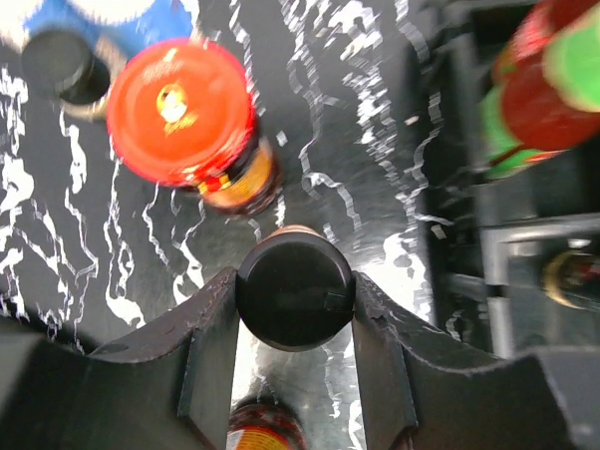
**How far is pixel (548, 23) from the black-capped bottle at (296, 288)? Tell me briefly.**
Going straight from pixel (548, 23) to the black-capped bottle at (296, 288) covers 21.4 centimetres.

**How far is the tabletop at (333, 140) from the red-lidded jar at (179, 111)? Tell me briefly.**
Going straight from the tabletop at (333, 140) to the red-lidded jar at (179, 111) covers 15.6 centimetres.

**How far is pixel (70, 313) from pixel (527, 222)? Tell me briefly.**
Going straight from pixel (70, 313) to pixel (527, 222) covers 32.7 centimetres.

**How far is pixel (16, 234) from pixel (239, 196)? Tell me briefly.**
Going straight from pixel (16, 234) to pixel (239, 196) covers 21.1 centimetres.

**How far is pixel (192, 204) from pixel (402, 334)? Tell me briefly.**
Going straight from pixel (192, 204) to pixel (402, 334) covers 24.9 centimetres.

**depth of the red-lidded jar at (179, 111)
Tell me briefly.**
The z-distance from the camera to the red-lidded jar at (179, 111) is 17.1 centimetres.

